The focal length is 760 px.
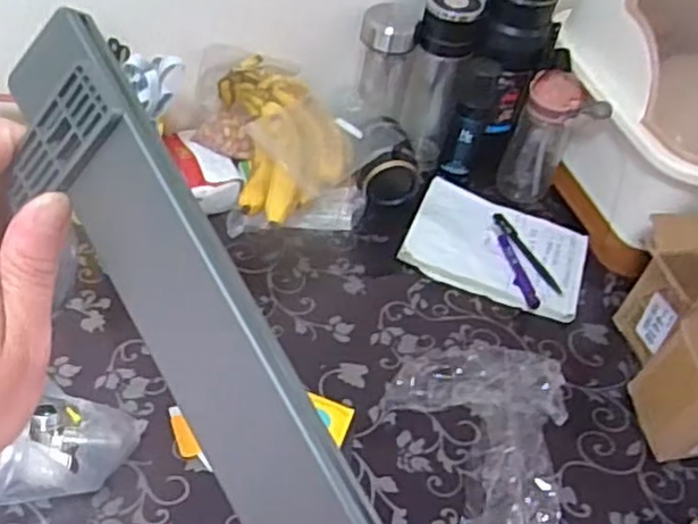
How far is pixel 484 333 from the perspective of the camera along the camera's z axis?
85.6cm

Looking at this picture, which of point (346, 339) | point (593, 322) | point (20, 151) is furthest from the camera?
point (593, 322)

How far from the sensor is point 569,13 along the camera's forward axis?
37.72 inches

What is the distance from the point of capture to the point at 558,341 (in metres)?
0.874

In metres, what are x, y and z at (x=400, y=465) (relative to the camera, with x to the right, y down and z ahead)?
(0.048, 0.196, 0.724)

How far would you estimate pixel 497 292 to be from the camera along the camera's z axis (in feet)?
2.952

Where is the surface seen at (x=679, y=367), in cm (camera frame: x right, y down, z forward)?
(30.8, 10.1, 74.0)

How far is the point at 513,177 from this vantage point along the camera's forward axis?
1.018 m

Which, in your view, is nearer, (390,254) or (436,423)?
(436,423)

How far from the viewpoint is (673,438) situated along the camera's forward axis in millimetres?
740

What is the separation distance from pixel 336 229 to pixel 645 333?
14.40 inches

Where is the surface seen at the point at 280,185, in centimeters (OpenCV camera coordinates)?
(-7.7, -8.3, 84.9)

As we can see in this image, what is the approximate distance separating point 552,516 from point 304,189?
1.403 feet

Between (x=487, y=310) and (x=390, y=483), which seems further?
(x=487, y=310)

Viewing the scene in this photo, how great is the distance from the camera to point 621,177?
91.2 centimetres

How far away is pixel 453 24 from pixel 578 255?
12.11 inches

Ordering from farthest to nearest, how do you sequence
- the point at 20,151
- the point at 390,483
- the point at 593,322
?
the point at 593,322, the point at 390,483, the point at 20,151

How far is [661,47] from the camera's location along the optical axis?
0.855 metres

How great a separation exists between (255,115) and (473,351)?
0.381 metres

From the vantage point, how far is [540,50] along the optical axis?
943mm

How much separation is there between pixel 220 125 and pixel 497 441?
500 mm

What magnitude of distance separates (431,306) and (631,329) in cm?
21.9
